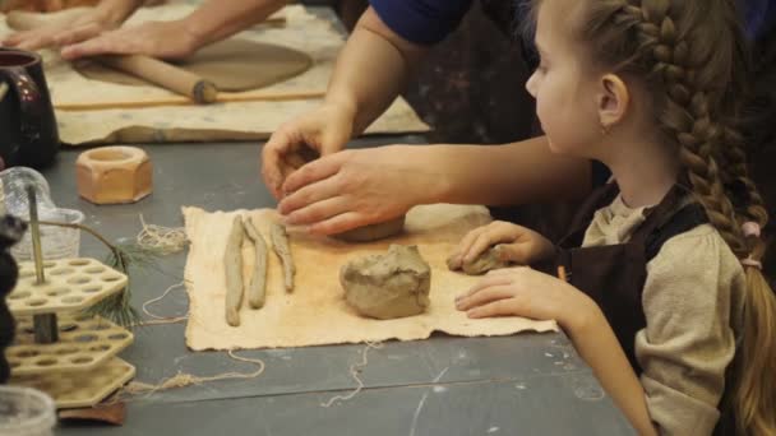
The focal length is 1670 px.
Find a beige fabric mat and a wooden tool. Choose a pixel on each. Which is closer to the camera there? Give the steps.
Beige fabric mat: at (324, 288), depth ≈ 170.5 cm
Wooden tool: at (130, 63), depth ≈ 239.0 cm
Depths: 170.5 < 239.0
Answer: beige fabric mat
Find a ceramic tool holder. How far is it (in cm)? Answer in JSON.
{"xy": [68, 333], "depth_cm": 150.9}
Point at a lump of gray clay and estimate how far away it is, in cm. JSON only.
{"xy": [388, 283], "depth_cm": 162.0}
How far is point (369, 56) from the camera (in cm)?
213.3
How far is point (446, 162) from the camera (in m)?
1.879
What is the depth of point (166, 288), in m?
1.703
